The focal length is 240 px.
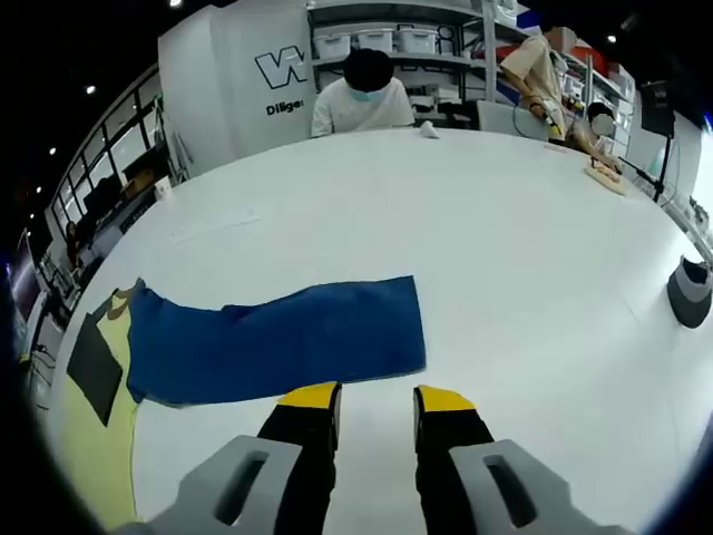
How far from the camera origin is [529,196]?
12.84 inches

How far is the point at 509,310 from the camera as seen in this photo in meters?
0.18

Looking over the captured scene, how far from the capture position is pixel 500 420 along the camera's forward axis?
0.12 metres

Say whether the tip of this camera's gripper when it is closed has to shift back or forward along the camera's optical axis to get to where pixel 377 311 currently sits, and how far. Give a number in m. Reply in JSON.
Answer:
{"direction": "forward", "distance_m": 0.061}

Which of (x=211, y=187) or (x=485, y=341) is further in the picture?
(x=211, y=187)

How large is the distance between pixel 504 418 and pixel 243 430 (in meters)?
0.18

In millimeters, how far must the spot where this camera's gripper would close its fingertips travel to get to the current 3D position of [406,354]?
38

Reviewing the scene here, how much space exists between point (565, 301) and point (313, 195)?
0.39 meters

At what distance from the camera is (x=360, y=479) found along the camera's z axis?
0.10 m

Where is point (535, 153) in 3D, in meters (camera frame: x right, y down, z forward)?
(0.555, -0.419, 0.559)

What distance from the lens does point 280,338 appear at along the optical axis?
179 mm

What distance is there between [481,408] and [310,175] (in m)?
0.48

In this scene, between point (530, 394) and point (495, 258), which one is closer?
point (530, 394)

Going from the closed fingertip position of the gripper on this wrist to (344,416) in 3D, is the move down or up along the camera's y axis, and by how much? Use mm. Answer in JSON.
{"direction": "down", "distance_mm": 36}

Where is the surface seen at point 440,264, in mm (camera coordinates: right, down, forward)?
(71, -14, 228)

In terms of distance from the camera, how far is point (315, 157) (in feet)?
1.79

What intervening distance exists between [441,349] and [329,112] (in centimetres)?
115.9

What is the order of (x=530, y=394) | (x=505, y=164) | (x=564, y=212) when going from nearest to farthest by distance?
(x=530, y=394) < (x=564, y=212) < (x=505, y=164)

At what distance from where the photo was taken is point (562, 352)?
0.463ft

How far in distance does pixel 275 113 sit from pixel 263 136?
0.946ft

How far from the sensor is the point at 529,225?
26.5cm

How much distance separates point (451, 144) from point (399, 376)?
0.65 meters

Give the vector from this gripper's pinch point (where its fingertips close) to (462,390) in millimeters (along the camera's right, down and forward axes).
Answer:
(53, 22, 12)

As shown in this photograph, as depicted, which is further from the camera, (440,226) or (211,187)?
(211,187)

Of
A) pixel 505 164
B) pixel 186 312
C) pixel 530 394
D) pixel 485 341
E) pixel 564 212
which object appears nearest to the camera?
pixel 530 394

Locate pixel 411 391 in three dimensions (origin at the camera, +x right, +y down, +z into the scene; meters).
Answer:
(0.029, 0.077, 0.145)

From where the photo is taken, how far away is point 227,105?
156.2 centimetres
